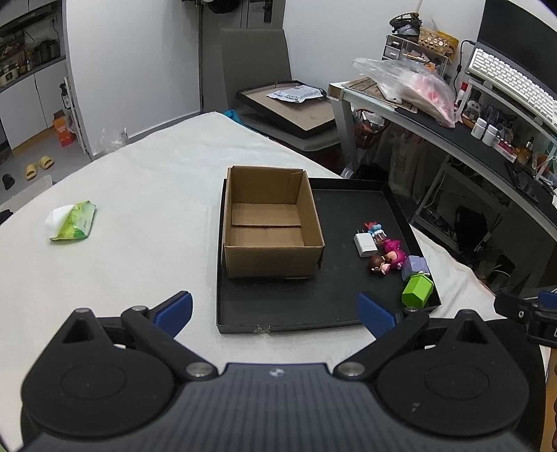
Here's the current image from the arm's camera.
pixel column 316, row 241 distance from lens - 0.412 m
range pixel column 339, row 349 to pixel column 90, row 57 - 1.769 m
depth of pixel column 216, row 317 - 0.382 m
pixel column 339, row 349 range from camera - 0.362 m
distance camera to pixel column 220, row 120 - 0.829 m
camera range to pixel column 138, row 112 - 1.412 m
